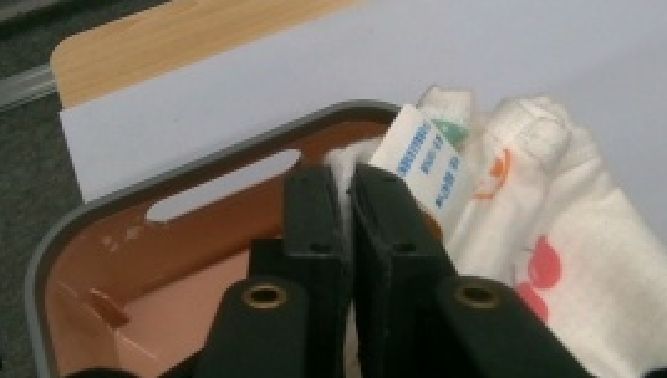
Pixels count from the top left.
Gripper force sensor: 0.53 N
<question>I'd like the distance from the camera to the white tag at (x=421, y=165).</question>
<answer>Around 13.7 cm</answer>
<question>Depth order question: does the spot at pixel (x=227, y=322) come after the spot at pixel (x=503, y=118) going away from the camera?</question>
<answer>No</answer>
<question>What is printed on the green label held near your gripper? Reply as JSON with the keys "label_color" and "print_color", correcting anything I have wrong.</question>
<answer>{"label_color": "white, not green", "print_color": "blue"}</answer>
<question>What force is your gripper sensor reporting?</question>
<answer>My gripper force sensor reads 0.53 N.</answer>
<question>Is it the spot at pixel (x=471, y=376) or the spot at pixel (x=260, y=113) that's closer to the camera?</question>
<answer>The spot at pixel (x=471, y=376)</answer>
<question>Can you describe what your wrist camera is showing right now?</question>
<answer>My dark gripper is closed around some pale fabric at the edge of a brownish bin with a grey rim. The rest of the fabric, which has colourful prints on it, lies to the right on a white surface. A strip of light wood and some dark flooring show at the upper left.</answer>
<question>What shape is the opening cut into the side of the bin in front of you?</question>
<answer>A long, rounded slot</answer>
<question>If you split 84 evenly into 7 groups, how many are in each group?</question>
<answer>Each group has 12.</answer>
